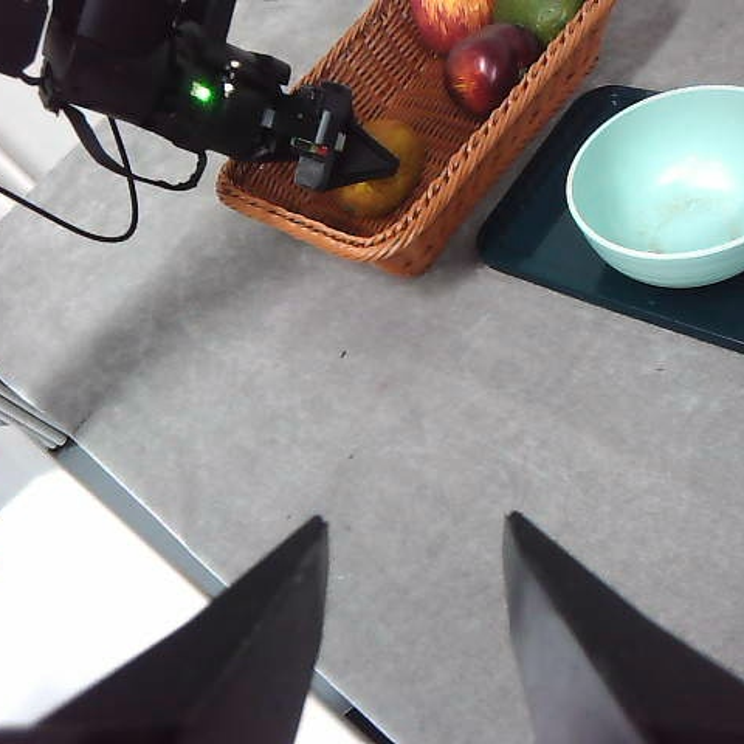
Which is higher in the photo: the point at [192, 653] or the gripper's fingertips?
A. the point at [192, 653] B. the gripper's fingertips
B
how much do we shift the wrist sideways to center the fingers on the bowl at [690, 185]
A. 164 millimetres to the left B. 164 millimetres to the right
B
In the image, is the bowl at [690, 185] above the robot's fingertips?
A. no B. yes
B
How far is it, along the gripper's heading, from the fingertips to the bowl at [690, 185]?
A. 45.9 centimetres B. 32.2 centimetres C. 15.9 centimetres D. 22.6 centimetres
B
